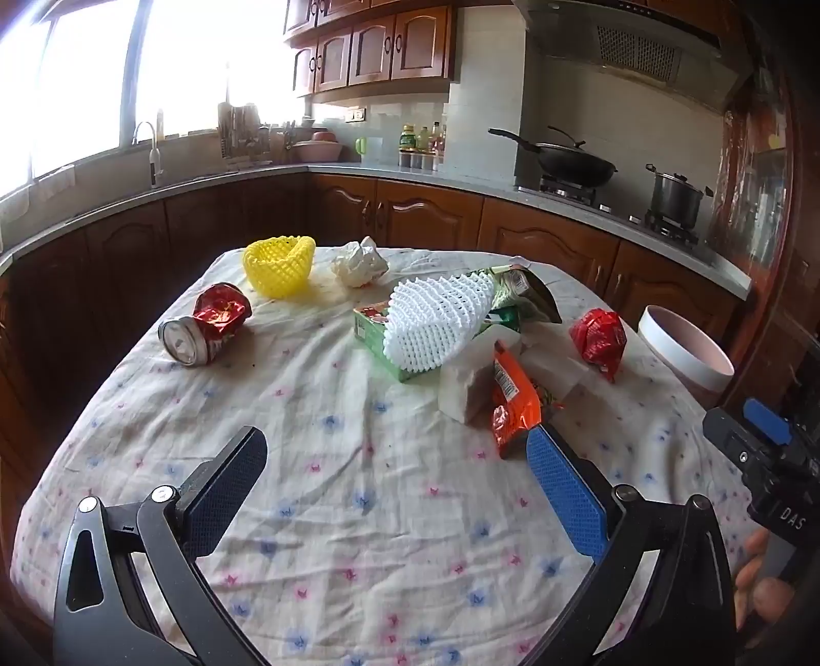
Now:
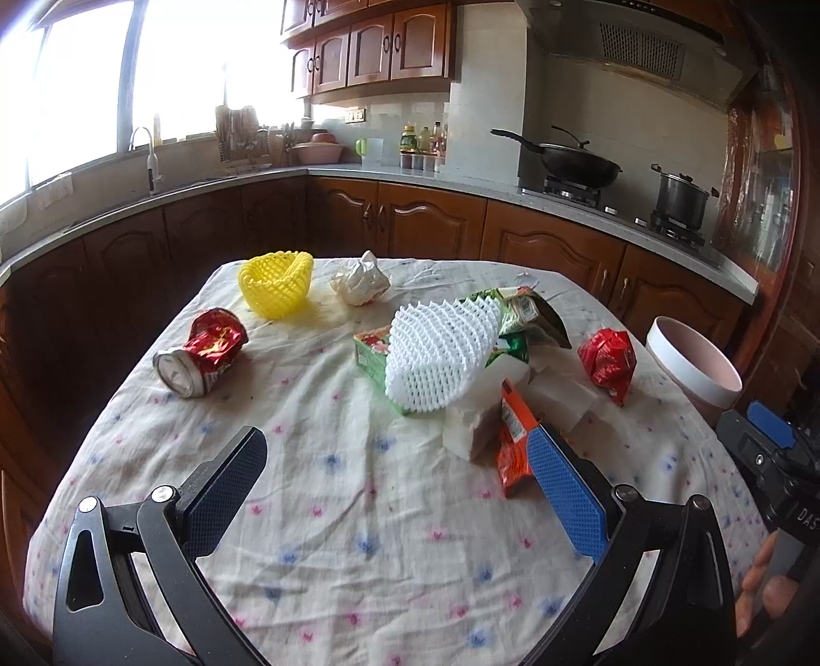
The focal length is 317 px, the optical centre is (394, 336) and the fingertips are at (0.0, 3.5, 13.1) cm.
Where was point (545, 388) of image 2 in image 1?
[536, 359]
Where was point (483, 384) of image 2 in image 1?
[476, 348]
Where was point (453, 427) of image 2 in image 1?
[448, 387]
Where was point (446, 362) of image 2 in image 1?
[442, 322]
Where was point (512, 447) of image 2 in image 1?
[506, 407]
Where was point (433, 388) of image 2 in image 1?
[429, 348]
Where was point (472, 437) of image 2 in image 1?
[467, 395]
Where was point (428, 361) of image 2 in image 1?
[425, 321]
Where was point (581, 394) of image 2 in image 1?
[573, 367]
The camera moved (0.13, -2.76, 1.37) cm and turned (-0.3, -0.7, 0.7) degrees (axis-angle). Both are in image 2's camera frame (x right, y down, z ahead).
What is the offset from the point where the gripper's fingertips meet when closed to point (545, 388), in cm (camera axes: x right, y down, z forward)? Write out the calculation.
Match in image 1: (536, 359)
Lens distortion: too large to triangulate
Estimated depth ≈ 25.2 cm
Right of the camera ≈ 13.1 cm
Down from the camera ≈ 4.5 cm
Offset = (right, down, depth) - fingertips = (13.1, 4.5, 25.2) - (0.0, 3.5, 13.1) = (13.1, 1.0, 12.1) cm
If I closed now, would that point be between the fingertips? no
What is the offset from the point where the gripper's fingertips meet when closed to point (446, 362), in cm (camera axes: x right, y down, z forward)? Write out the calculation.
Match in image 1: (442, 322)
Lens distortion: small
Corrected for the turn = (442, 322) rotated by (0.3, 0.7, -0.7) degrees = (446, 320)
Disparity in y = 320 - 362 = -42 px
Pixels from centre = 320 - 336 = -16 px
Depth = (focal length * move down - pixels from centre * move ahead) / disparity = (317 * (-2.76) - (-16) * 1.37) / (-42) = (-874.92 - (-21.92)) / (-42) = -853 / (-42) = 20.3 cm
Right of the camera = (x - centre x) * depth / focal length = (446 - 394) * 20.3 / 317 = 3.3 cm
Down from the camera = (y - centre y) * depth / focal length = (362 - 336) * 20.3 / 317 = 1.7 cm
Offset = (right, down, depth) - fingertips = (3.3, 1.7, 20.3) - (0.0, 3.5, 13.1) = (3.3, -1.8, 7.2) cm
If I closed now, would that point be between the fingertips? no
